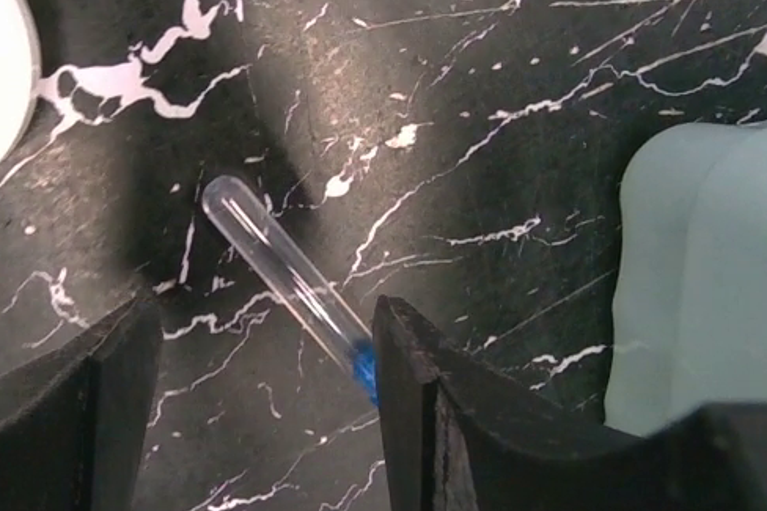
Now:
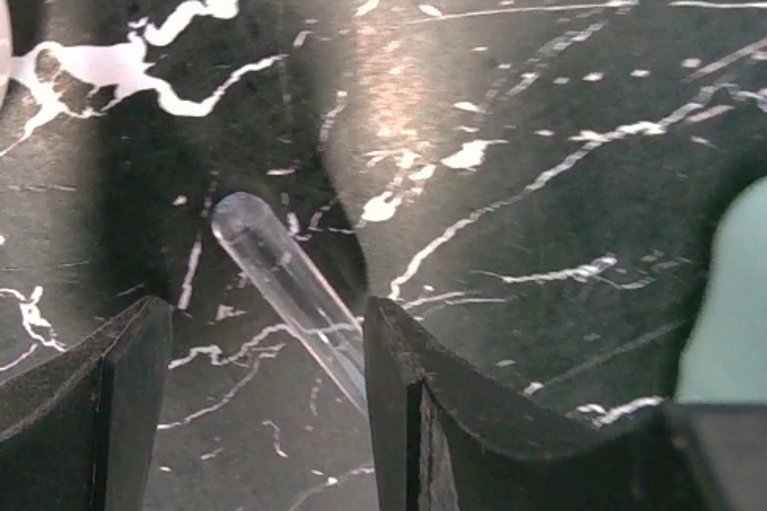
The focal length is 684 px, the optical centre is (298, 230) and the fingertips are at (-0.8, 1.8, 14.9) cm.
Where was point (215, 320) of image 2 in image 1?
[210, 291]
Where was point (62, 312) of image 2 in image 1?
[83, 290]
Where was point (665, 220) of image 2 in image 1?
[577, 183]
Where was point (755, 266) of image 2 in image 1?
[658, 217]
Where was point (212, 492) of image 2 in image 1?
[219, 456]
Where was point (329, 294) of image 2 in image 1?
[305, 263]
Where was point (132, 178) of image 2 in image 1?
[137, 171]
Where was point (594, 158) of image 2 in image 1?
[508, 132]
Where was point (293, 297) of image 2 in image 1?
[274, 268]
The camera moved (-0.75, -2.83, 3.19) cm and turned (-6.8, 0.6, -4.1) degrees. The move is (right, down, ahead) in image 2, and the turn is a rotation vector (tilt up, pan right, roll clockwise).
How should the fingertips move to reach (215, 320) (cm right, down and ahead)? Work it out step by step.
In image 1: (210, 291)
Lens distortion: small
Without the rotation = (210, 291) rotated by (6.8, -0.6, 4.1) degrees = (202, 203)
Disparity in y = 203 - 320 = -117 px
Pixels from centre = 203 - 230 = -27 px
Depth = (focal length * move down - pixels from centre * move ahead) / disparity = (684 * (-2.83) - (-27) * 3.19) / (-117) = (-1935.72 - (-86.13)) / (-117) = -1849.59 / (-117) = 15.8 cm
Right of the camera = (x - centre x) * depth / focal length = (215 - 298) * 15.8 / 684 = -1.9 cm
Down from the camera = (y - centre y) * depth / focal length = (320 - 230) * 15.8 / 684 = 2.1 cm
From the fingertips = (right, down, depth) - fingertips = (-1.9, 2.1, 15.8) - (-0.8, 1.8, 14.9) = (-1.1, 0.3, 0.9) cm
Would the fingertips close on that exact spot? yes
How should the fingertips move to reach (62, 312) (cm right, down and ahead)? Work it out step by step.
In image 1: (83, 290)
Lens distortion: small
Without the rotation = (83, 290) rotated by (6.8, -0.6, 4.1) degrees = (75, 193)
Disparity in y = 193 - 312 = -119 px
Pixels from centre = 193 - 230 = -37 px
Depth = (focal length * move down - pixels from centre * move ahead) / disparity = (684 * (-2.83) - (-37) * 3.19) / (-119) = (-1935.72 - (-118.03)) / (-119) = -1817.69 / (-119) = 15.3 cm
Right of the camera = (x - centre x) * depth / focal length = (62 - 298) * 15.3 / 684 = -5.3 cm
Down from the camera = (y - centre y) * depth / focal length = (312 - 230) * 15.3 / 684 = 1.8 cm
From the fingertips = (right, down, depth) - fingertips = (-5.3, 1.8, 15.3) - (-0.8, 1.8, 14.9) = (-4.5, 0.0, 0.4) cm
Would the fingertips close on that exact spot? maybe
